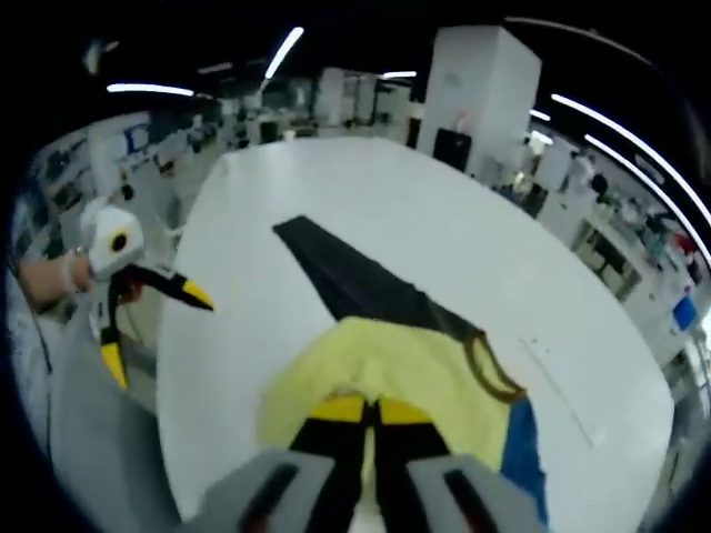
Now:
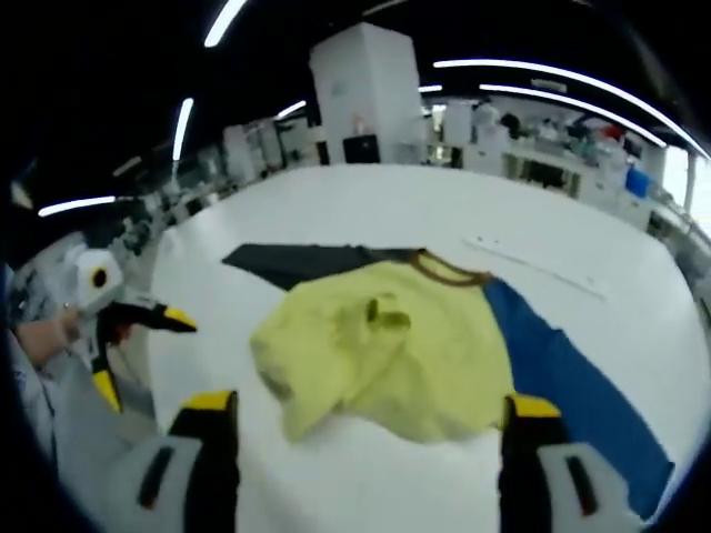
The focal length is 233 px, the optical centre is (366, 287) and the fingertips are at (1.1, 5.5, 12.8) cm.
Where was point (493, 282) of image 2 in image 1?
[523, 403]
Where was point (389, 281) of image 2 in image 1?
[434, 360]
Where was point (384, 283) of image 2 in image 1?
[429, 360]
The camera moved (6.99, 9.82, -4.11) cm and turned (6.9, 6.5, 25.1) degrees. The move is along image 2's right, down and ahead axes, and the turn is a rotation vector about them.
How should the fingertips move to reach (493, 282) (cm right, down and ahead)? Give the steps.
In image 1: (523, 403)
Lens distortion: too large to triangulate
Estimated depth ≈ 29.6 cm
Right of the camera ≈ 18.2 cm
Down from the camera ≈ -0.7 cm
Offset = (right, down, depth) − fingertips = (18.2, -0.7, 29.6) − (1.1, 5.5, 12.8) = (17.1, -6.2, 16.8) cm
Between the fingers? no
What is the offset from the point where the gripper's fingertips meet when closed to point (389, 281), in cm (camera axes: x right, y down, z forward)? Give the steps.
In image 1: (434, 360)
Lens distortion: small
Corrected for the turn = (434, 360) rotated by (-6.9, -6.5, -25.1) degrees = (439, 357)
Shift in y = 357 − 281 = 76 px
Pixels from centre = 357 − 287 = 70 px
Depth = (focal length × move down − pixels from centre × move ahead) ÷ shift = (233 × 9.82 − 70 × (-4.11)) ÷ 76 = (2288.06 − (-287.7)) ÷ 76 = 2575.76 ÷ 76 = 33.9 cm
Right of the camera = (x − centre x) × depth ÷ focal length = (389 − 366) × 33.9 ÷ 233 = 3.3 cm
Down from the camera = (y − centre y) × depth ÷ focal length = (281 − 287) × 33.9 ÷ 233 = -0.9 cm
Offset = (right, down, depth) − fingertips = (3.3, -0.9, 33.9) − (1.1, 5.5, 12.8) = (2.2, -6.4, 21.1) cm
Between the fingers? no
